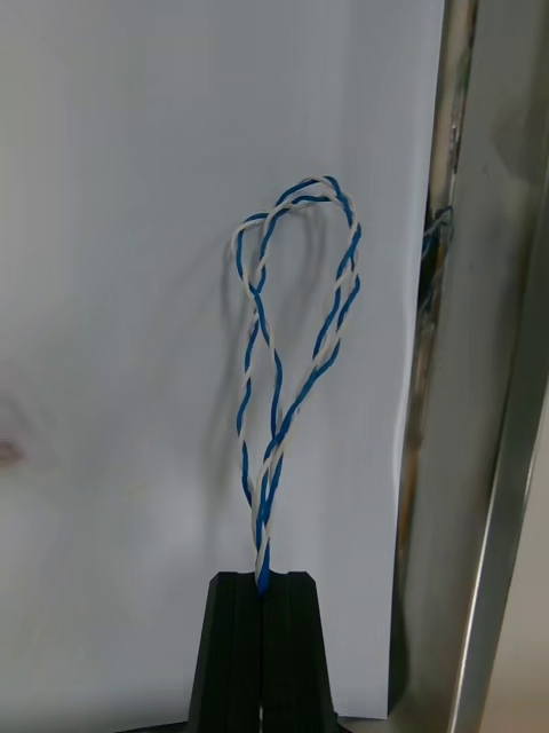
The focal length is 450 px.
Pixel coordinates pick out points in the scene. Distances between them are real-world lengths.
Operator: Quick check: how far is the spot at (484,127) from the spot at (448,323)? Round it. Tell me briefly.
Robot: Looks like 5cm.
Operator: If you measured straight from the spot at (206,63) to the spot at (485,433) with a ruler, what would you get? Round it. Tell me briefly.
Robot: About 11cm.
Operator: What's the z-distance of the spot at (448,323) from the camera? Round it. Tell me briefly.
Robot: Depth: 12cm.
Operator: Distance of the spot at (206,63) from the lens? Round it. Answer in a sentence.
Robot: It's about 10cm away.
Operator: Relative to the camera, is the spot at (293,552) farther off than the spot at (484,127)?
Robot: yes
